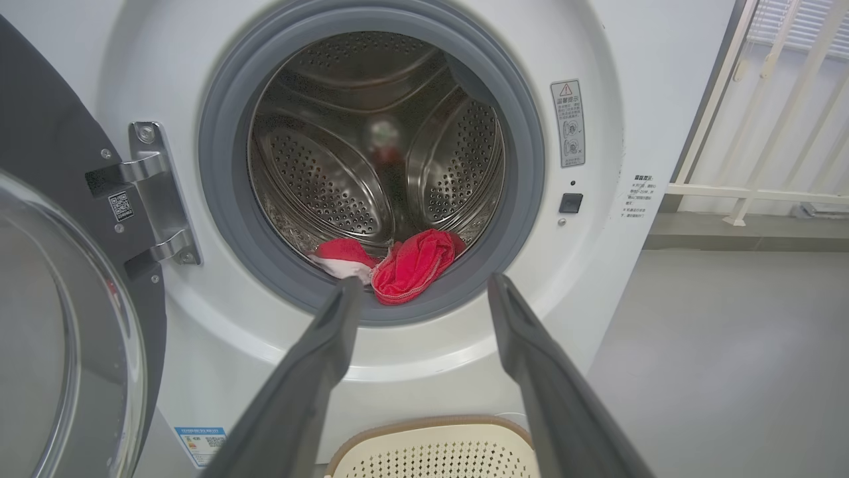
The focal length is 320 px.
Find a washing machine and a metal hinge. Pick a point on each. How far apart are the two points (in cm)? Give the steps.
Washing machine: pixel (234, 131), depth ≈ 26.9 cm
Metal hinge: pixel (146, 171), depth ≈ 25.4 cm
Offset across the image ≈ 7.6 cm
Depth offset = 26.9 − 25.4 = 1.5 cm
Straight-line distance = √(offset across the image² + depth offset²) = √(7.6² + 1.5²) = 7.7 cm
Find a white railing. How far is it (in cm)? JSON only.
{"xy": [720, 183], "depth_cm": 134.1}
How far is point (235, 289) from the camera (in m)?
0.343
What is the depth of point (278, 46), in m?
0.241
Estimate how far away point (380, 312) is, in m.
0.385
